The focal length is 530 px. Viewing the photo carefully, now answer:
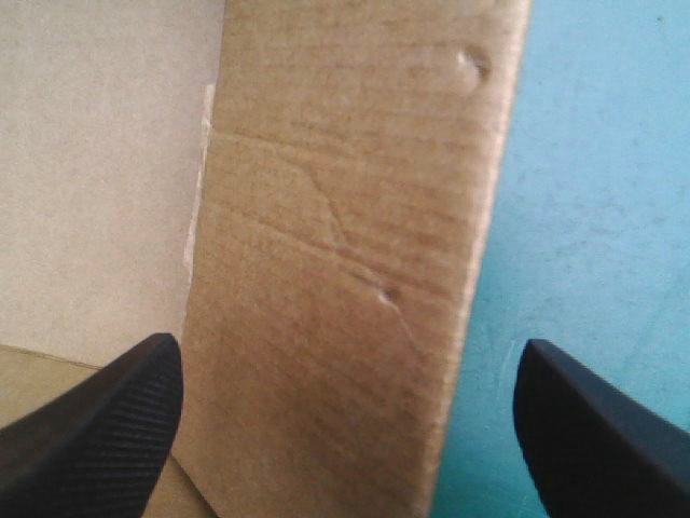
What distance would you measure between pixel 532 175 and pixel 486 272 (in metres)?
0.038

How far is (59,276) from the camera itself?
0.687 ft

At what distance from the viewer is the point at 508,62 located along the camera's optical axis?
0.084 metres

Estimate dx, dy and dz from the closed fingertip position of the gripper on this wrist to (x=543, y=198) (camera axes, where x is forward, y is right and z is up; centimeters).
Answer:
(6.9, 7.0, 4.5)

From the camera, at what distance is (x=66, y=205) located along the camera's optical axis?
0.205m

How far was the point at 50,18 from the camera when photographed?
0.195 m

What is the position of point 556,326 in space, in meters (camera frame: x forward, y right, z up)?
(0.197, 0.078, -0.034)

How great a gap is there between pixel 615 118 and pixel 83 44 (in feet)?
0.627

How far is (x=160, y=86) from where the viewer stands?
0.196m

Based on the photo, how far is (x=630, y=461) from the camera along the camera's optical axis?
0.078 metres

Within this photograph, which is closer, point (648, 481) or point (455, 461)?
point (648, 481)

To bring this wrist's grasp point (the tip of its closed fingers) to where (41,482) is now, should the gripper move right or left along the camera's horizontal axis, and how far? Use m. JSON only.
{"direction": "left", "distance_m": 0.040}

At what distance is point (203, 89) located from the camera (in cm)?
19.5

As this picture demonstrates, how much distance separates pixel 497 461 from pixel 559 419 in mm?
119

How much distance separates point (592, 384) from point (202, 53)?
16.5 centimetres

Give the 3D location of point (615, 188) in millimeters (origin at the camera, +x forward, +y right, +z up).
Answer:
(188, 95, 16)

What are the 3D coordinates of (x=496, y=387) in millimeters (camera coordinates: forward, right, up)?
(202, 58, -58)

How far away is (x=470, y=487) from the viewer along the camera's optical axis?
20.8 cm

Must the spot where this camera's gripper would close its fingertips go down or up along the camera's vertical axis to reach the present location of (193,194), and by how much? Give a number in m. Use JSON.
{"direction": "up", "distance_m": 0.047}

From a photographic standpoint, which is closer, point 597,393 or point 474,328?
point 597,393

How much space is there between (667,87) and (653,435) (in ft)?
0.473

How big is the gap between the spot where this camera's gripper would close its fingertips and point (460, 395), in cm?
9.7

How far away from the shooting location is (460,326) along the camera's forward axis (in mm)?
89

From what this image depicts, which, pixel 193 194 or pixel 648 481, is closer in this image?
pixel 648 481
